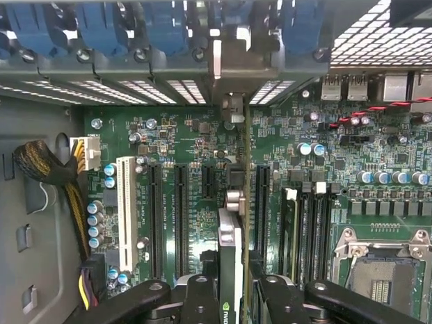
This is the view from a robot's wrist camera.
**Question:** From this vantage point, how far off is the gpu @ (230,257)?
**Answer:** About 12.1 cm.

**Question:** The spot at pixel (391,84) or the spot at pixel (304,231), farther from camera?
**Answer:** The spot at pixel (304,231).

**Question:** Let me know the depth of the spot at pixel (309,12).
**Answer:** About 7.8 cm.

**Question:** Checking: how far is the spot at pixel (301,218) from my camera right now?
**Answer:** About 21.0 cm.

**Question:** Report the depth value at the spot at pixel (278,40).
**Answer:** About 9.3 cm.

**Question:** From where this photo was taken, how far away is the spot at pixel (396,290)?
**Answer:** About 21.4 cm.

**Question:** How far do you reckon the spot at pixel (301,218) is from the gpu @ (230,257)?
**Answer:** About 10.8 cm.

